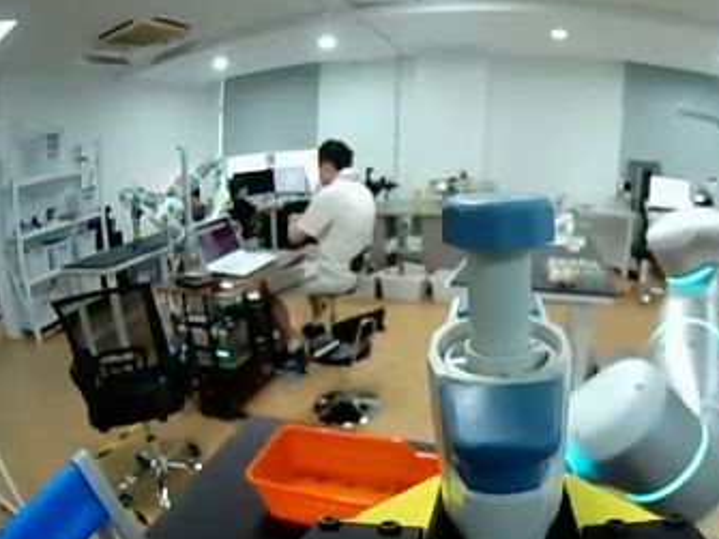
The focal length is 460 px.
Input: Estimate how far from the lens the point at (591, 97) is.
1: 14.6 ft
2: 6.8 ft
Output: 1
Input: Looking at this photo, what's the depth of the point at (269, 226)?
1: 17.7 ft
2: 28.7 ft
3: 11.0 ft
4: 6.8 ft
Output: 1
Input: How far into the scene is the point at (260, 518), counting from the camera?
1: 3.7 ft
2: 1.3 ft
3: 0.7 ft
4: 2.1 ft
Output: 4
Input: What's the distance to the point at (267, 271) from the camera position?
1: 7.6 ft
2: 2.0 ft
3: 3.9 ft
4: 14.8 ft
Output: 1
